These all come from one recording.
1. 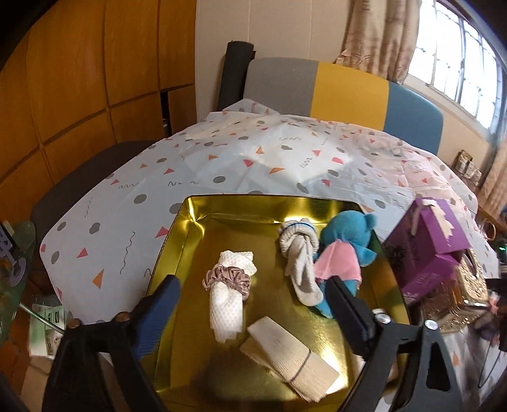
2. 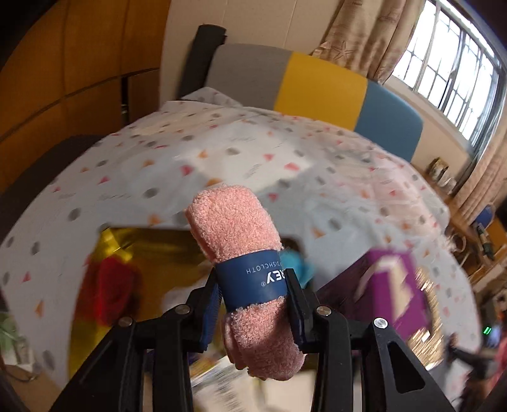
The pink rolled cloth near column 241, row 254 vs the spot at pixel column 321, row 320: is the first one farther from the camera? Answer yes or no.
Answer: Yes
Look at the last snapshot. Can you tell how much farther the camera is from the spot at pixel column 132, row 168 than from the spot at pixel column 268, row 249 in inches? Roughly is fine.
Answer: 10 inches, approximately.
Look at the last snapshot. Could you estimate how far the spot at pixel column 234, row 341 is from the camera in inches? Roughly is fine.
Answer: Maybe 4 inches.
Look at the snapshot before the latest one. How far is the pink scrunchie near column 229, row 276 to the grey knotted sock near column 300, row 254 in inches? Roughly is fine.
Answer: That's roughly 3 inches.
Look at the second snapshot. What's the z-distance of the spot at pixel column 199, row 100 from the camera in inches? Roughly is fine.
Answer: 31 inches from the camera.
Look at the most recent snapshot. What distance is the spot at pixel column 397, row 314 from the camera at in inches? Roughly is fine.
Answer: I'd say 5 inches.
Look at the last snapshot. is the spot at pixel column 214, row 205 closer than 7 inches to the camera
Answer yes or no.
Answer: Yes
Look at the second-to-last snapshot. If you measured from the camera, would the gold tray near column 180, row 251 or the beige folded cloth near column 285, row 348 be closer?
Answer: That's the beige folded cloth.
